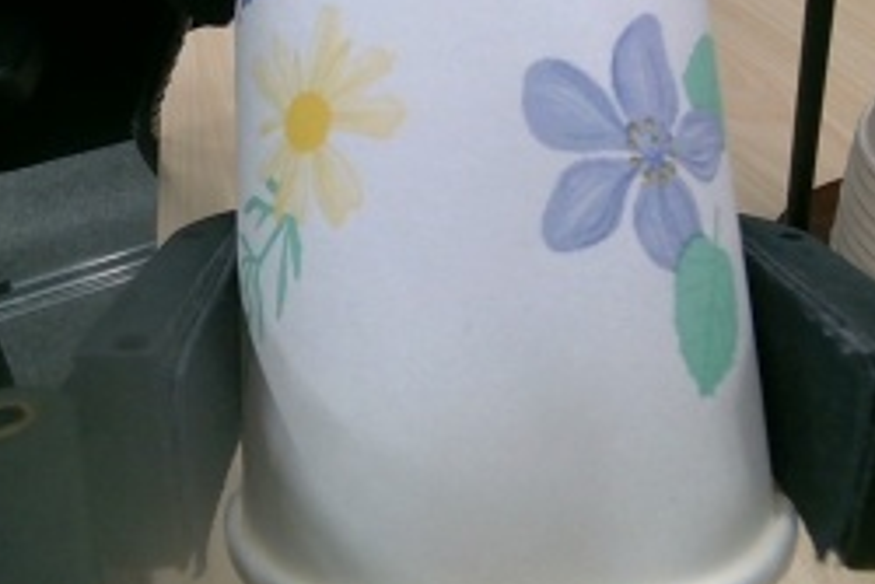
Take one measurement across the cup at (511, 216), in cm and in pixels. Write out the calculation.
Physical size ≈ 4.4 cm
Edge pixels: (239, 216), (736, 216)
Apparent size = 736 − 239 = 497 px
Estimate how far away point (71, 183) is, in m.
1.556
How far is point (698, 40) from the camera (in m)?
0.065
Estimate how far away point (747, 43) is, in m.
0.350
